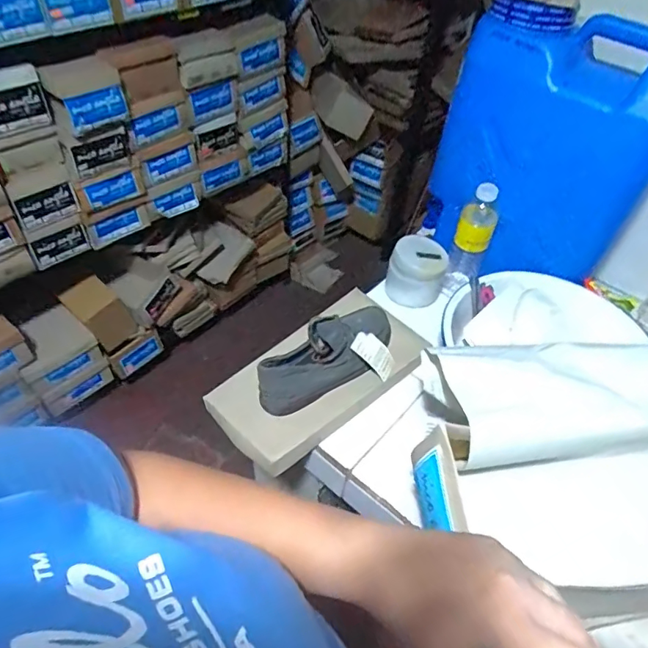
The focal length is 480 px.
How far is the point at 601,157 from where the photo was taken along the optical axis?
69.2 centimetres

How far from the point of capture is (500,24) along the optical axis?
2.303ft

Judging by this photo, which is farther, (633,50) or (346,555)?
(633,50)

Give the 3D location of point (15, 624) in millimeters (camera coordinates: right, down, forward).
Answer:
(-104, 102, 157)

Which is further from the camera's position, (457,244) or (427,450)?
(457,244)

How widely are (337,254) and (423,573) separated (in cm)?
215.1

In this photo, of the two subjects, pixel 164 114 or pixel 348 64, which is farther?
pixel 348 64

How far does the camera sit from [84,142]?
1061 millimetres

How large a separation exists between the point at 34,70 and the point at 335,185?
4.166 ft

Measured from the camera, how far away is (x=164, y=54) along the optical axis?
1110 mm

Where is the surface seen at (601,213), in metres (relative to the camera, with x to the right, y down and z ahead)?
(0.419, -0.165, 0.742)

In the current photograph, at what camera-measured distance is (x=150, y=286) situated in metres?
1.530

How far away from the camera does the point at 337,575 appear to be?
11.21 inches

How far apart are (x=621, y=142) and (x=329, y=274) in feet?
5.443

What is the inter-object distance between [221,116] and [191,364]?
34.92 inches

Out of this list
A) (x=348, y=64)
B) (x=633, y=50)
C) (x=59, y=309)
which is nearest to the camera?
(x=633, y=50)

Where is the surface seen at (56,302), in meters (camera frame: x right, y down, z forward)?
(-0.721, -0.053, 1.311)

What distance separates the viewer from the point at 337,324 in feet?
2.425

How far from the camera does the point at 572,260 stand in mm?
802

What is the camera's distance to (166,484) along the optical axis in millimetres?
343

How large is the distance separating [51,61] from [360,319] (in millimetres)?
753

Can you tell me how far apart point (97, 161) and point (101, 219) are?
0.457 ft

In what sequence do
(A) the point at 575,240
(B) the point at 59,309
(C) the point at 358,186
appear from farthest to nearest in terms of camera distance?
1. (C) the point at 358,186
2. (B) the point at 59,309
3. (A) the point at 575,240
